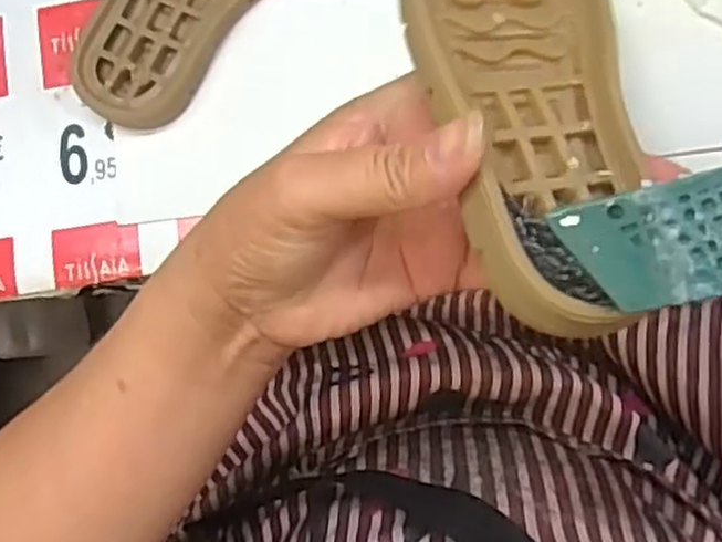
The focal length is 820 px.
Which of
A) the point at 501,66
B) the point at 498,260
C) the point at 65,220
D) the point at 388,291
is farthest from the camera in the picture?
the point at 65,220

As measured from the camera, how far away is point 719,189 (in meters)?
0.189

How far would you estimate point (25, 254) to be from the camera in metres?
0.347

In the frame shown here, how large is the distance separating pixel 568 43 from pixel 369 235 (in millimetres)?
86

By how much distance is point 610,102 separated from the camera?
236 mm

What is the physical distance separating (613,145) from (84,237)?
0.736 ft

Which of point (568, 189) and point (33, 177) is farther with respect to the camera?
point (33, 177)

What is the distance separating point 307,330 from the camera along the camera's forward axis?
266mm

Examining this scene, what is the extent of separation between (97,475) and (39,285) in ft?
0.341

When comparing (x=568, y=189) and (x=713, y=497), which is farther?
(x=713, y=497)

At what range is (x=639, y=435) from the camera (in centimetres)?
44.8

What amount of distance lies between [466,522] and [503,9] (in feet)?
0.638

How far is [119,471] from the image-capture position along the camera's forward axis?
277 mm

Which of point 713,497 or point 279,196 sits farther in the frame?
point 713,497

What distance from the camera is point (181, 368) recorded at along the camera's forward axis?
0.269m

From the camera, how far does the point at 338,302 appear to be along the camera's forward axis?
10.45 inches

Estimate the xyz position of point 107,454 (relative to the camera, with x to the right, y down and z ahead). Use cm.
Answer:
(-8.6, 6.1, 27.8)

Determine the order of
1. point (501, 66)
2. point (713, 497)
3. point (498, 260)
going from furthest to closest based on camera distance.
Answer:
point (713, 497) > point (501, 66) > point (498, 260)

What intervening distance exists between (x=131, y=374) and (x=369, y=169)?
4.62 inches

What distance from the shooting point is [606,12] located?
250 mm

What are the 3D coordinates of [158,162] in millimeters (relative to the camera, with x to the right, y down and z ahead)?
(-89, -48, 350)

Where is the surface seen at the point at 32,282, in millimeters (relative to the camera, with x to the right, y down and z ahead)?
(-141, 5, 345)

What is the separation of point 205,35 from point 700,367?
0.301 metres
